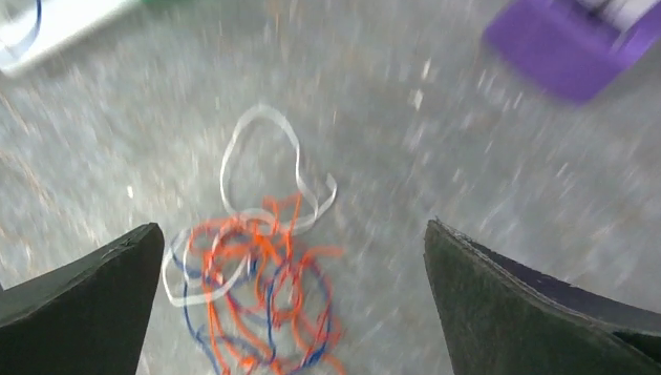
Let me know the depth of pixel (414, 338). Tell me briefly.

13.1 inches or so.

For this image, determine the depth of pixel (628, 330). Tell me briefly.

Somewhere near 2.6 inches.

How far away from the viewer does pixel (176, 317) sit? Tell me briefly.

Close to 13.1 inches.

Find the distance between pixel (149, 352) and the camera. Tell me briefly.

Estimated at 13.0 inches.

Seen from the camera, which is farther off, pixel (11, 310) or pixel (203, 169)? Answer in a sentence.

I'd go with pixel (203, 169).

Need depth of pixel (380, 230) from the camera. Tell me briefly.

Somewhere near 13.5 inches.

